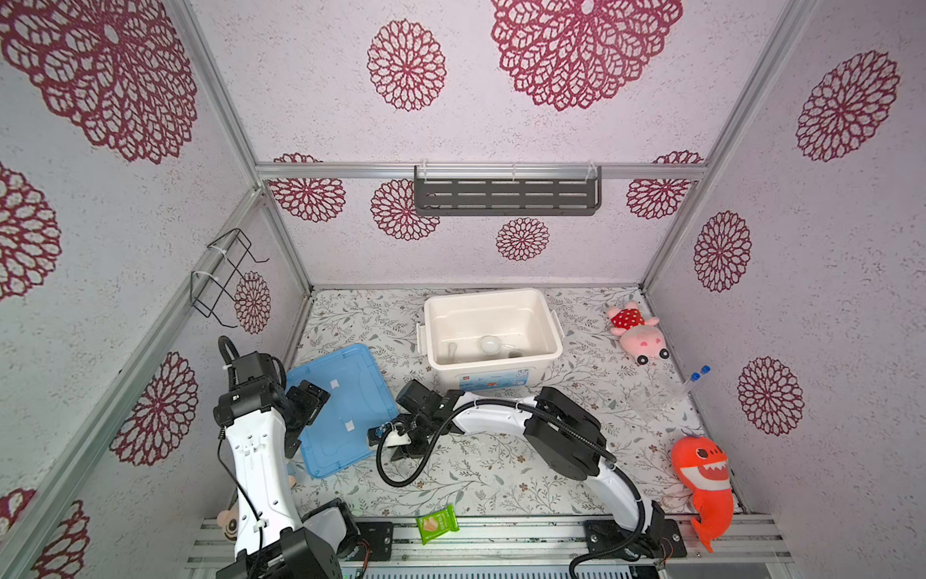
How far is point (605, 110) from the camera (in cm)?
85.3
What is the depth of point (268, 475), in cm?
43.7
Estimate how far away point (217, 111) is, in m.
0.81
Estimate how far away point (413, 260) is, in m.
1.20
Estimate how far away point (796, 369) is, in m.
0.73
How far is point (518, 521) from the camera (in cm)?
78.8
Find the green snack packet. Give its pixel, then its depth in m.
(442, 521), 0.768 m
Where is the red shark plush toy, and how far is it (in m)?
(700, 462), 0.774 m
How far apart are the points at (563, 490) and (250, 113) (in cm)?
114.6
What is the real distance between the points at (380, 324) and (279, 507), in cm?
75.4
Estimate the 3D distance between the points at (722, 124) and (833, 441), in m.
0.73
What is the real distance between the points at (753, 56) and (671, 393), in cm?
79.4
